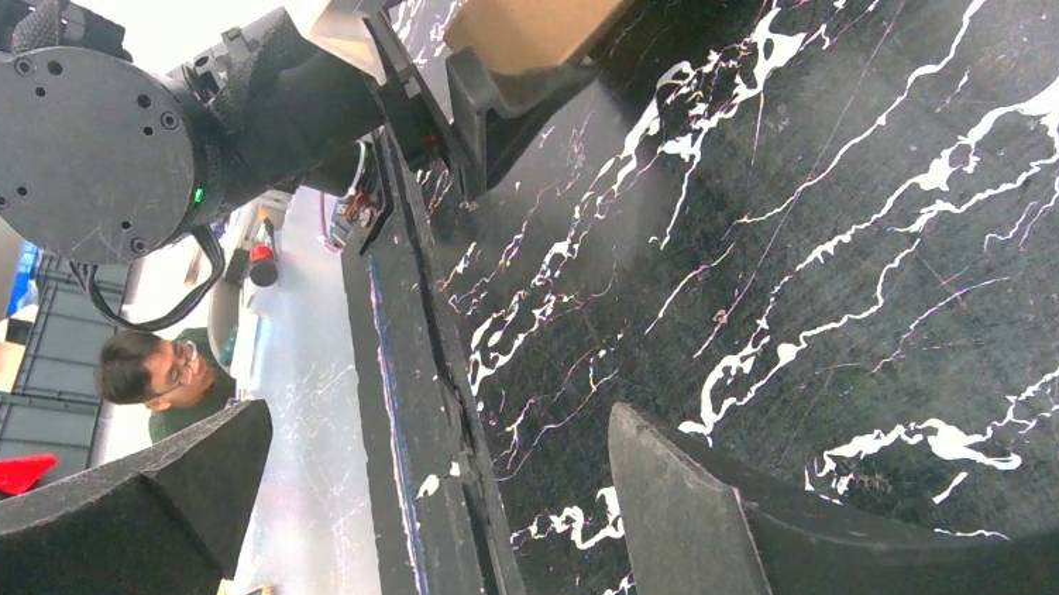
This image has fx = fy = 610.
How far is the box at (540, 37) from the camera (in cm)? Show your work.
True span ≈ 7.1 cm
Edge pixels: (444, 37), (600, 37)
Span in pixels = 600 - 444 = 156 px
Distance from the camera = focal length · true span / span in pixels = 610 · 7.1 / 156 = 27.8 cm
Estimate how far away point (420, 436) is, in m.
0.44
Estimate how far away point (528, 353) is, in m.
0.35
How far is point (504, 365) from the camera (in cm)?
36.5
